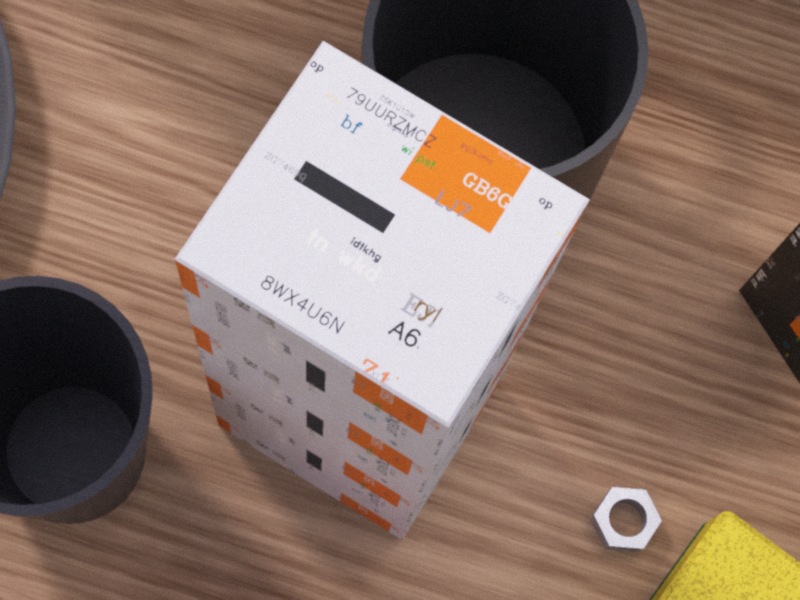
> how far away is the box seen at (368, 285) from the camera in this shot
[mm]
Approx. 408 mm.
> Could you estimate how far the cup seen at (69, 402) is from the camera? [mm]
Approx. 602 mm.
> How far off is the nut seen at (644, 511) from whoever took this picture? [mm]
Approx. 598 mm.
> Does the spot at (360, 197) fall at a range of less than 640 mm from the camera? True or false?
True.
> As seen in the photo, which lies farther from the camera: the spot at (314, 437) or the spot at (457, 144)?
The spot at (314, 437).
> From where this photo was taken, how far away is the spot at (395, 531)? [mm]
Approx. 591 mm.
